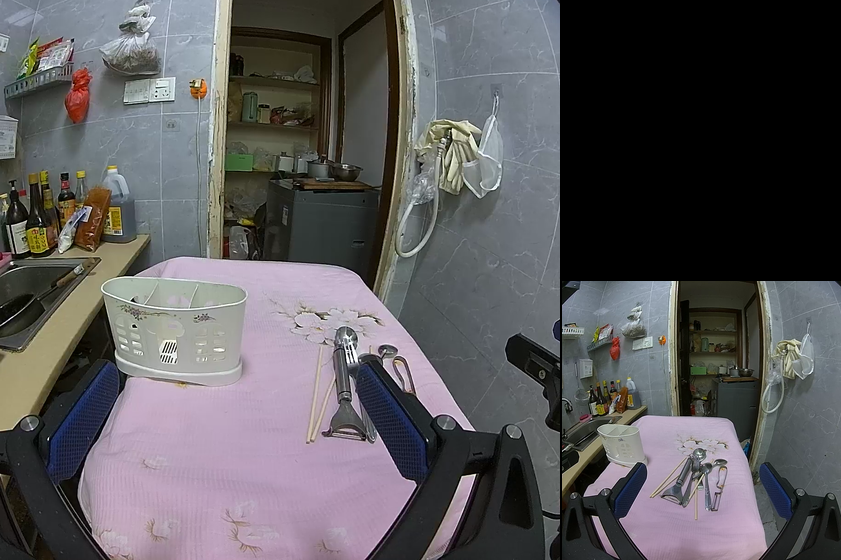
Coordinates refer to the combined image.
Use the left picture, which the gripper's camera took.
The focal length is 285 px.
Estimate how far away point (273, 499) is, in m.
0.21
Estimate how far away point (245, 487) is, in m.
0.22
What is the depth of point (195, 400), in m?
0.34
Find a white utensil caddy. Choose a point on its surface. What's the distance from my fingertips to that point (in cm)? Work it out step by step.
Where the fingertips would meet: at (237, 355), depth ~ 13.1 cm
White utensil caddy: at (176, 330), depth ~ 32.5 cm
Forward = object depth - fingertip depth = 32.5 - 13.1 = 19.4 cm
Right of the fingertips ~ -7.2 cm
Down from the fingertips ~ 2.3 cm
Distance = sqrt(forward**2 + right**2 + down**2) = sqrt(19.4**2 + (-7.2)**2 + 2.3**2) = 20.8 cm
